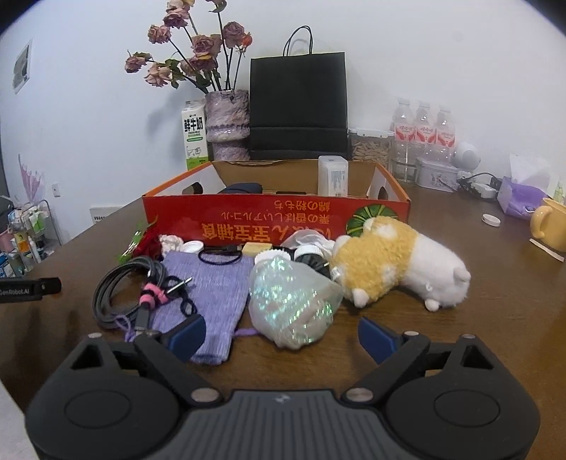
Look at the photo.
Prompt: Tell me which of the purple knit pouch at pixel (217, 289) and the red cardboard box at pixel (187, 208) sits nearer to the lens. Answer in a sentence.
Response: The purple knit pouch at pixel (217, 289) and the red cardboard box at pixel (187, 208) differ in depth, and the closer of them is the purple knit pouch.

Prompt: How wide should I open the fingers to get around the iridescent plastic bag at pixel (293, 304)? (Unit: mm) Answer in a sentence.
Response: The real-world width of the iridescent plastic bag at pixel (293, 304) is close to 64 mm.

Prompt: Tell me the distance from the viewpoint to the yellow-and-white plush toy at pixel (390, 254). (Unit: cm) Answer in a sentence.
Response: Relative to the camera, the yellow-and-white plush toy at pixel (390, 254) sits at a depth of 21.7 cm.

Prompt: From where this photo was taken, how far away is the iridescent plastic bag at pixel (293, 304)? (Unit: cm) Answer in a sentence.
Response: The estimated depth of the iridescent plastic bag at pixel (293, 304) from the camera is 16.1 cm.

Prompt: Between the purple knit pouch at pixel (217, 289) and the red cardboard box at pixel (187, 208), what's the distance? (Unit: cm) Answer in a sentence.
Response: Measured point to point, the purple knit pouch at pixel (217, 289) and the red cardboard box at pixel (187, 208) are 12.1 cm apart.

